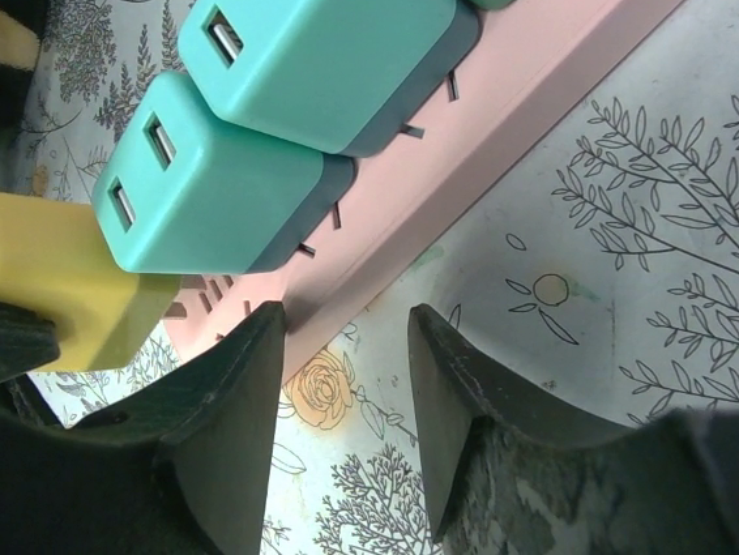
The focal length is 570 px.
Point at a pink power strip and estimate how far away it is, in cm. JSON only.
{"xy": [522, 71], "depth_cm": 11.3}
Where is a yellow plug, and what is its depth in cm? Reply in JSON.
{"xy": [60, 281], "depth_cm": 12.1}
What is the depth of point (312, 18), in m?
0.09
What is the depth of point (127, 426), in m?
0.07
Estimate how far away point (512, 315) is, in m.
0.14
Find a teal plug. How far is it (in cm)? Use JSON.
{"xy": [222, 184], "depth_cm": 11.0}
